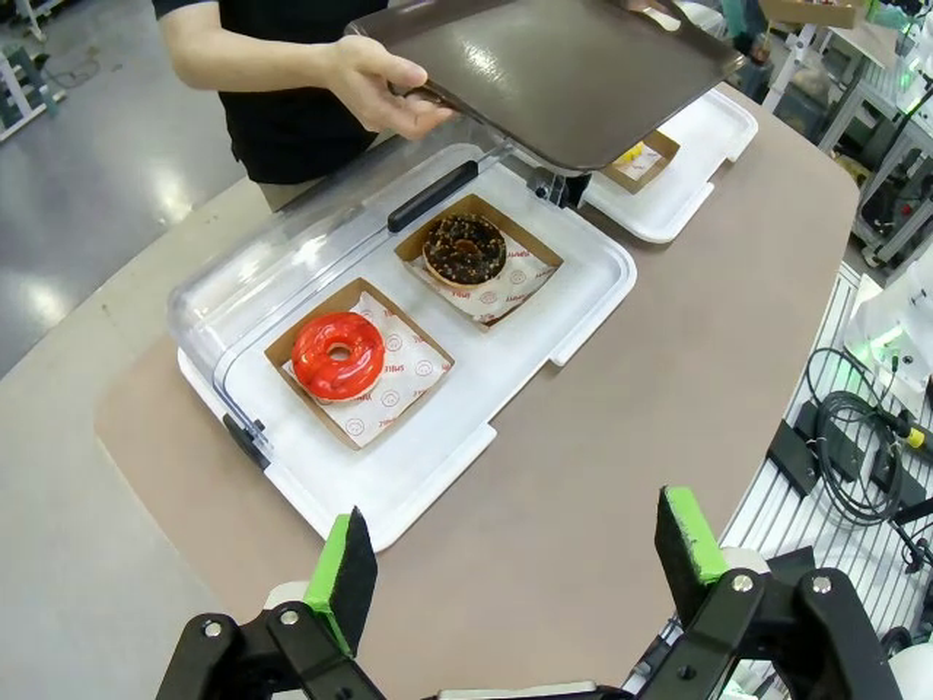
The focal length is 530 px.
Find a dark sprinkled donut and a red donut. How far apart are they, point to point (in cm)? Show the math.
Dark sprinkled donut: at (464, 247), depth: about 57.1 cm
Red donut: at (344, 334), depth: about 50.5 cm
Offset across the image: about 15.3 cm
Depth offset = 57.1 - 50.5 = 6.6 cm
Straight-line distance = sqrt(offset across the image^2 + depth offset^2) = sqrt(15.3^2 + 6.6^2) = 16.7 cm
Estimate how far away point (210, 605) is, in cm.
116.3
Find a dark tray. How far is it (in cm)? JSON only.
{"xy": [572, 50], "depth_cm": 46.9}
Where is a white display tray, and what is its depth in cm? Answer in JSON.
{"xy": [394, 477], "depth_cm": 48.1}
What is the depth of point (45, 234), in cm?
163.1
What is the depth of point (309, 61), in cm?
41.1
